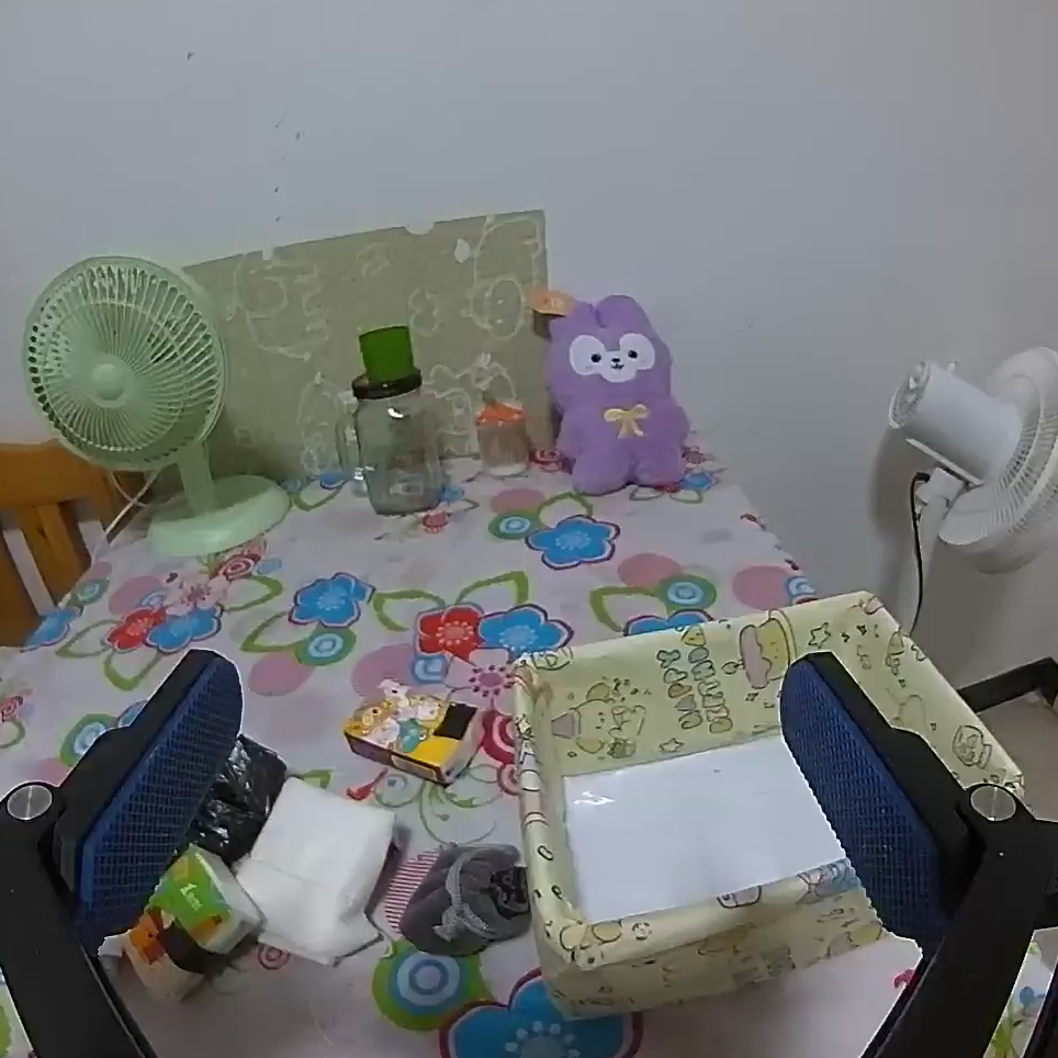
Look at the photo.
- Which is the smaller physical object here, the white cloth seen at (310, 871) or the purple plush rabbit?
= white cloth
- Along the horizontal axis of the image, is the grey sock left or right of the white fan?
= left
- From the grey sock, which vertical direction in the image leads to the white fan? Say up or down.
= up
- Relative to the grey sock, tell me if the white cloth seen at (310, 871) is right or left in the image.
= left
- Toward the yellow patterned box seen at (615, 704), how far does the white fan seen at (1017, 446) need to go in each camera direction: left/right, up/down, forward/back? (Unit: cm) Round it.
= left: 53, down: 14 and back: 30
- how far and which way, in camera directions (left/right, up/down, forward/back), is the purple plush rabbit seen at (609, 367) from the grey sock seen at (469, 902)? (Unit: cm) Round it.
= right: 12, up: 29 and forward: 45
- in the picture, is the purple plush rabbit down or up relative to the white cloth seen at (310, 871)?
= up
